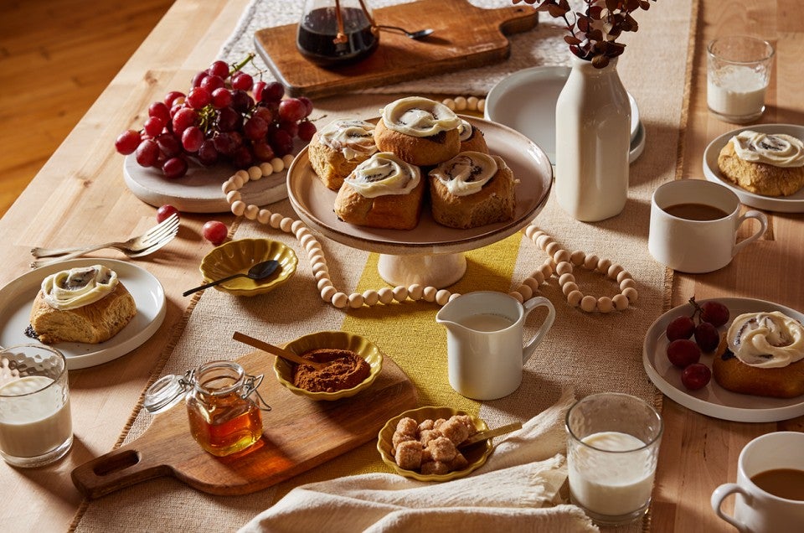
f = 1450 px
the silver fork at pixel (126, 245) depth (from camera) ... 5 ft.
lens-to-glass honey jar distance ... 4 ft.
